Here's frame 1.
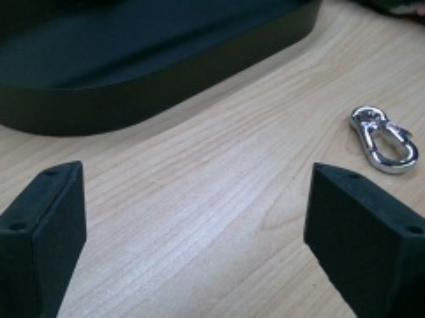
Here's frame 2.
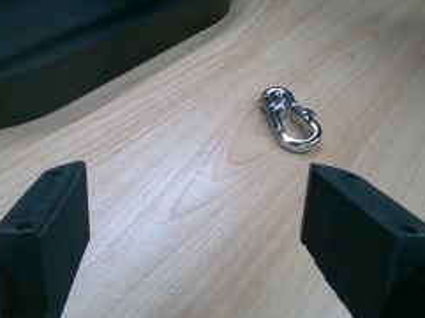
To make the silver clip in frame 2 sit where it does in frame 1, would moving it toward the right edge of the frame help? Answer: yes
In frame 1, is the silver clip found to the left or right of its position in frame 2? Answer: right
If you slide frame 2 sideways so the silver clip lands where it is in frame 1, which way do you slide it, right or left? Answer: right
